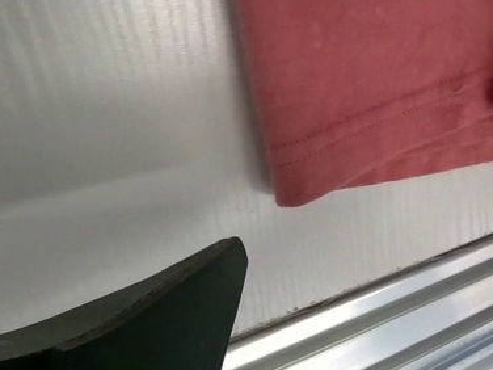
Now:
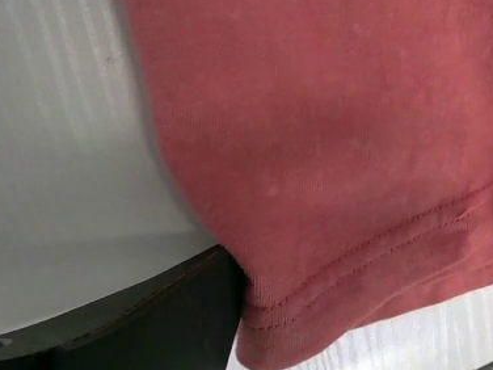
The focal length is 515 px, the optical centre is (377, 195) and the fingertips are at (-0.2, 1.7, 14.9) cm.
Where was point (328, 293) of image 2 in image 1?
[351, 137]
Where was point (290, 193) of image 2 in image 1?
[329, 46]
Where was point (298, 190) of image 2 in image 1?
[336, 45]
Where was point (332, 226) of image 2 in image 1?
[359, 82]
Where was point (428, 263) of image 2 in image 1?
[431, 128]
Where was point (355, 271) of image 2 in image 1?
[374, 124]
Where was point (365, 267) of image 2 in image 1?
[382, 122]
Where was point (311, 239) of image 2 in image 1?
[341, 90]
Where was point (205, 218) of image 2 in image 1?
[259, 58]
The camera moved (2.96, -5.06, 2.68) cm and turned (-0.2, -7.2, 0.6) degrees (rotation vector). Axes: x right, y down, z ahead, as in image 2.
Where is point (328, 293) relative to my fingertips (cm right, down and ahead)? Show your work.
In image 1: (351, 137)
Lens distortion: small
Corrected for the turn = (351, 137) rotated by (0.2, 7.2, -0.6) degrees = (415, 135)
Shift in y = 135 - 293 = -158 px
Pixels from centre = 135 - 195 = -60 px
Depth = (focal length * move down - pixels from centre * move ahead) / shift = (515 * (-5.06) - (-60) * 2.68) / (-158) = (-2605.9 - (-160.8)) / (-158) = -2445.1 / (-158) = 15.5 cm
Right of the camera = (x - centre x) * depth / focal length = (328 - 377) * 15.5 / 515 = -1.5 cm
Down from the camera = (y - centre y) * depth / focal length = (293 - 195) * 15.5 / 515 = 2.9 cm
Offset = (right, down, depth) - fingertips = (-1.5, 2.9, 15.5) - (-0.2, 1.7, 14.9) = (-1.3, 1.2, 0.6) cm
Between the fingers? maybe
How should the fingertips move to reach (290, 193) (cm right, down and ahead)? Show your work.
In image 1: (329, 46)
Lens distortion: small
Corrected for the turn = (329, 46) rotated by (0.2, 7.2, -0.6) degrees = (392, 45)
Shift in y = 45 - 193 = -148 px
Pixels from centre = 45 - 195 = -150 px
Depth = (focal length * move down - pixels from centre * move ahead) / shift = (515 * (-5.06) - (-150) * 2.68) / (-148) = (-2605.9 - (-402)) / (-148) = -2203.9 / (-148) = 14.9 cm
Right of the camera = (x - centre x) * depth / focal length = (290 - 377) * 14.9 / 515 = -2.5 cm
Down from the camera = (y - centre y) * depth / focal length = (193 - 195) * 14.9 / 515 = -0.1 cm
Offset = (right, down, depth) - fingertips = (-2.5, -0.1, 14.9) - (-0.2, 1.7, 14.9) = (-2.3, -1.8, 0.0) cm
Between the fingers? maybe
